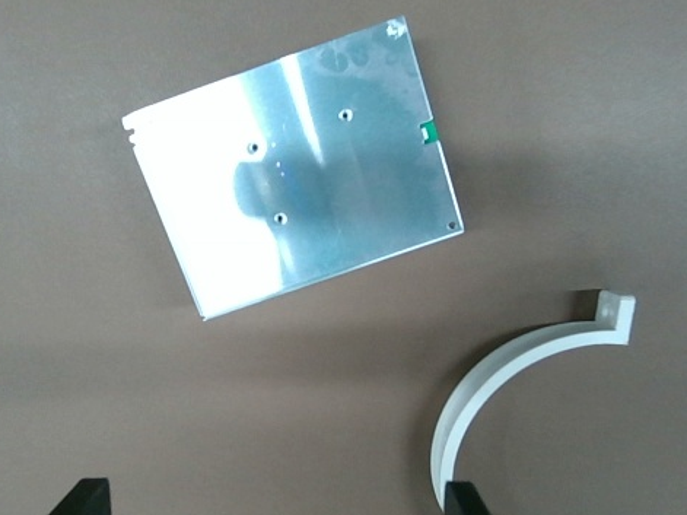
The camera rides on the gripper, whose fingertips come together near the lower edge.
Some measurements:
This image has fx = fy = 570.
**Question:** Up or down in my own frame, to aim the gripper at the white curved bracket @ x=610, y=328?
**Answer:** To aim directly at the white curved bracket @ x=610, y=328, the end effector must shift, in its own frame, up.

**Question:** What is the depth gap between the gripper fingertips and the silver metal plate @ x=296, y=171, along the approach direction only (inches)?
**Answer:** The silver metal plate @ x=296, y=171 is 3.9 inches ahead.

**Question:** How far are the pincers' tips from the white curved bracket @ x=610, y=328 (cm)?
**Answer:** Around 21.0 centimetres to the white curved bracket @ x=610, y=328.

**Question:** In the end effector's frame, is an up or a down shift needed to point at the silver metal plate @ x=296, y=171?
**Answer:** To aim directly at the silver metal plate @ x=296, y=171, the end effector must shift, in its own frame, up.

